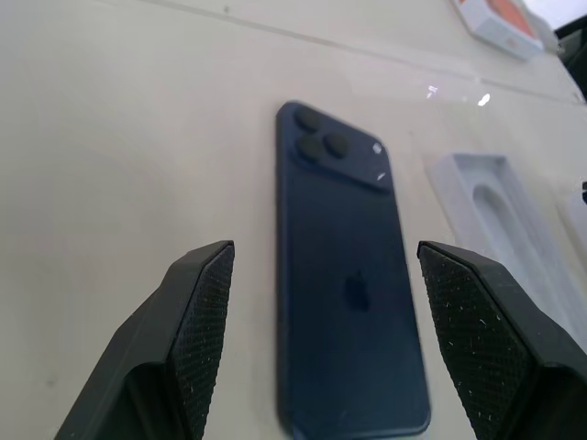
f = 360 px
**Question:** What's the depth to pixel (293,31)? In metres, please. Leave out the unit.
**Answer:** 0.238

**Question:** If you stretched a string from pixel (492,206) straight to pixel (236,142), how long would it be? In metres, please. Leave out the unit.
**Answer:** 0.212

**Question:** Depth check: which is nearer the camera, pixel (236,142) or pixel (492,206)?
**Answer:** pixel (236,142)

**Question:** Which one is closer to the lens, pixel (212,305) or pixel (191,200), in this image?
**Answer:** pixel (212,305)

**Question:** depth of pixel (283,412)
In metres, please. Leave out the unit.
**Answer:** 0.124

**Question:** Pixel (300,136) — depth? In metres, please. Leave out the unit.
**Answer:** 0.185

